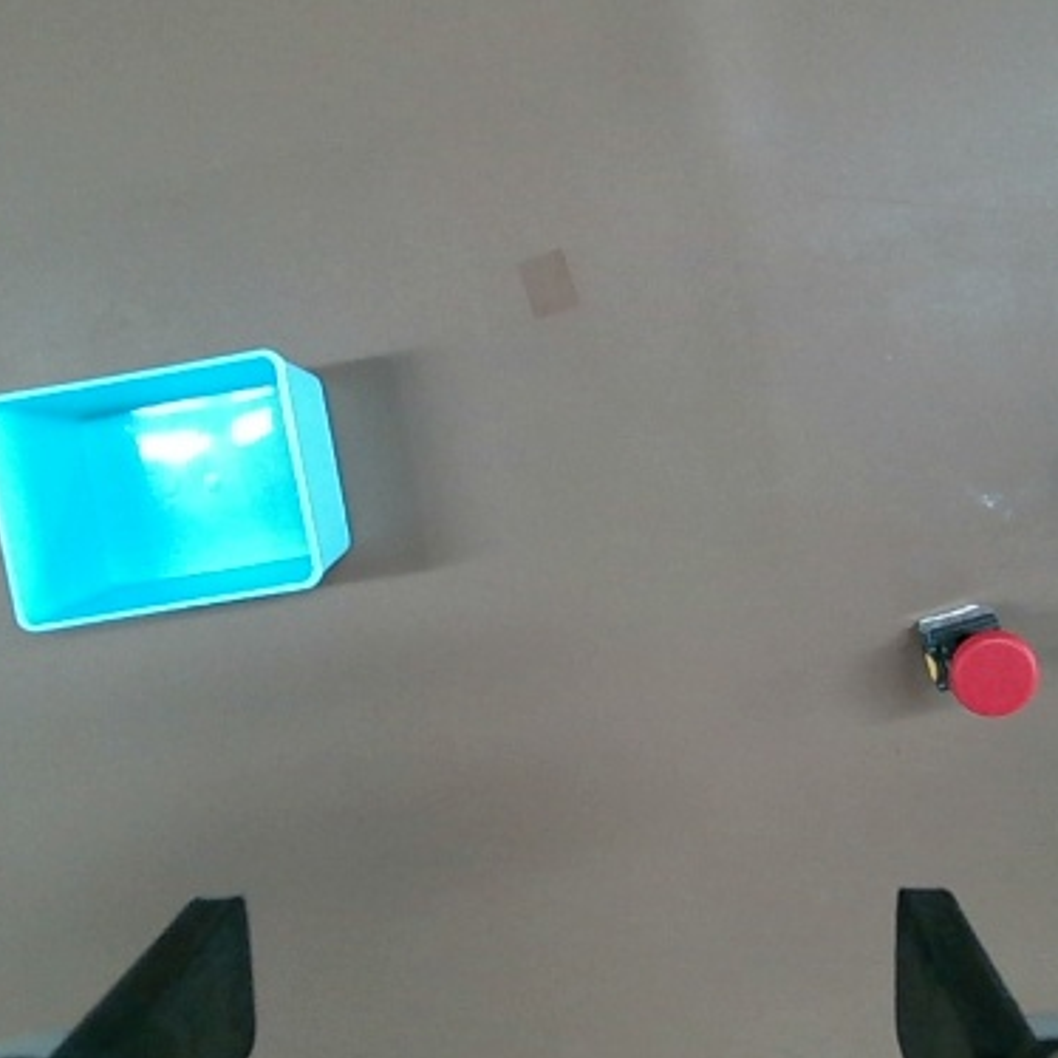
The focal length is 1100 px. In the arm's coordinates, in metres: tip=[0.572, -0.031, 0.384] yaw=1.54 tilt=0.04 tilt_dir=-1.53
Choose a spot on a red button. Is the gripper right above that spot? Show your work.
Red button: pixel (994, 674)
Spot straight below the gripper: (664, 555)
Offset right in the picture ≈ 0.147 m
Offset up in the picture ≈ -0.044 m
Picture right, in the arm's axes = (cos(yaw), sin(yaw)) = (cos(1.54), sin(1.54)) = (0.031, 1.000)
Picture up, in the arm's axes = (-sin(yaw), cos(yaw)) = (-1.000, 0.031)
Move = offset right * picture right + offset up * picture up = 0.147 * (0.031, 1.000) + (-0.044) * (-1.000, 0.031) = (0.049, 0.146) m
Target = tip + move = (0.572, -0.031) + (0.049, 0.146) = (0.621, 0.115) m
Length of the move = sqrt(0.049^2 + 0.146^2) = 0.154 m
Lined up (within 0.02 m)? 0.154 >= 0.02, so no
